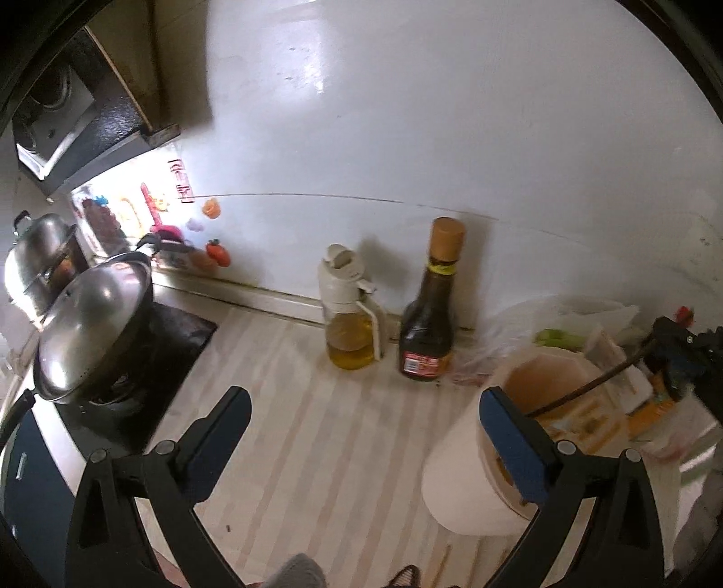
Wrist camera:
the dark sauce bottle depth value: 27.5 centimeters
the oil dispenser camera range: 28.9 centimeters
